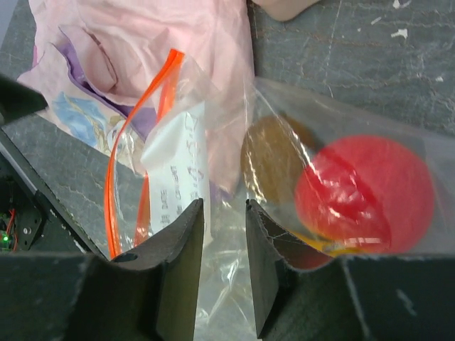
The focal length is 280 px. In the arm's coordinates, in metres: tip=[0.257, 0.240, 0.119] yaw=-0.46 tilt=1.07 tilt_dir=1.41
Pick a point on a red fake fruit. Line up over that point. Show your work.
Red fake fruit: at (387, 219)
Where the gripper would land: (281, 201)
Error right in the image ≈ 0.078 m
Error up in the image ≈ -0.009 m
Image right, in the arm's axes = (cos(yaw), sin(yaw)) = (cos(-0.46), sin(-0.46)) = (0.896, -0.444)
Image up, in the arm's axes = (-sin(yaw), cos(yaw)) = (0.444, 0.896)
Move = error right × image right + error up × image up = 0.078 × (0.896, -0.444) + (-0.009) × (0.444, 0.896) = (0.066, -0.043) m
New position = tip + move = (0.257, 0.240) + (0.066, -0.043) = (0.323, 0.197) m
Length of the move = √(0.066² + (-0.043)²) = 0.079 m
Lined up before the move (within 0.02 m)? 0.079 ≥ 0.02, so no
